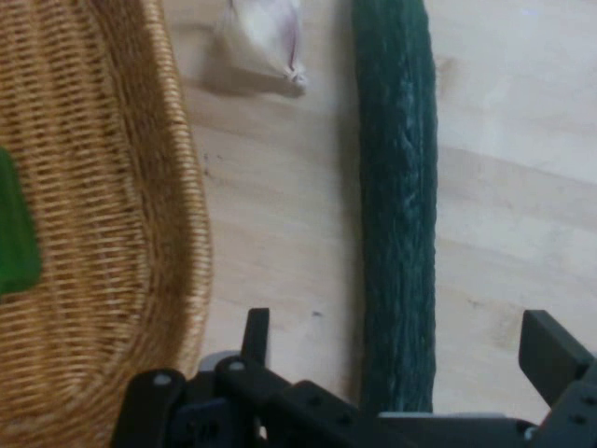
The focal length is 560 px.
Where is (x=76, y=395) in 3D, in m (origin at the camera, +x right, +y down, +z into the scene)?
(-0.116, 0.089, 0.295)

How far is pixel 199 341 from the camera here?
230 mm

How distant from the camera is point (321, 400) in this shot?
0.356 feet

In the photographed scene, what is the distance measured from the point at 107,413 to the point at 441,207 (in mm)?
203

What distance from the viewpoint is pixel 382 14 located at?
0.283 m

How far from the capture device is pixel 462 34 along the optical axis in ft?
1.027

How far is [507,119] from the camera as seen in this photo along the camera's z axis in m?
0.308

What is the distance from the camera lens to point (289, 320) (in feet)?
0.990

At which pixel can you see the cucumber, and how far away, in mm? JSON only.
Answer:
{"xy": [399, 195], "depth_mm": 273}

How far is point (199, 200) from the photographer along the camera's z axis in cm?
23.6

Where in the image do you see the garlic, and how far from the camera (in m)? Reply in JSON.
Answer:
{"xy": [263, 42], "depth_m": 0.280}

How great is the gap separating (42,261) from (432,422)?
25.3cm

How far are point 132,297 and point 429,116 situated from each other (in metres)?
0.179

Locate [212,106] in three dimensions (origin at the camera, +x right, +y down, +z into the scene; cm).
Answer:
(-4.8, -6.5, 31.5)

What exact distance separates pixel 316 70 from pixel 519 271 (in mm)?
154

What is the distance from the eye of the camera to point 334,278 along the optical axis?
0.303 meters
